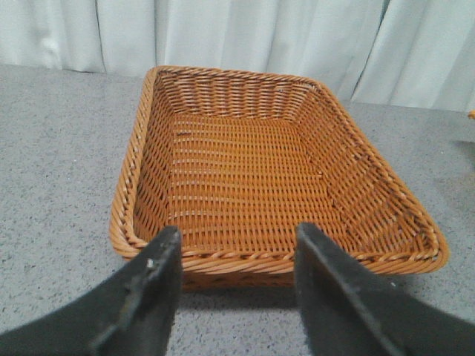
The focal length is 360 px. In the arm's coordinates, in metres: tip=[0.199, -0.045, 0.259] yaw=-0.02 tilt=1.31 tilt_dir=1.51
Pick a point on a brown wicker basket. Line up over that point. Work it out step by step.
Brown wicker basket: at (240, 156)
Where the gripper would land: below the image
Offset right in the image ≈ 0.031 m
Offset up in the image ≈ 0.284 m
Image right, in the arm's axes = (cos(yaw), sin(yaw)) = (cos(-0.02), sin(-0.02)) = (1.000, -0.020)
Image up, in the arm's axes = (-sin(yaw), cos(yaw)) = (0.020, 1.000)
Move = offset right · image right + offset up · image up = 0.031 · (1.000, -0.020) + 0.284 · (0.020, 1.000) = (0.037, 0.283) m
Goal = tip + move = (0.199, -0.045) + (0.037, 0.283) = (0.236, 0.238) m
Distance to move = √(0.037² + 0.283²) = 0.285 m
Lined up before the move (within 0.02 m)? 0.285 ≥ 0.02, so no
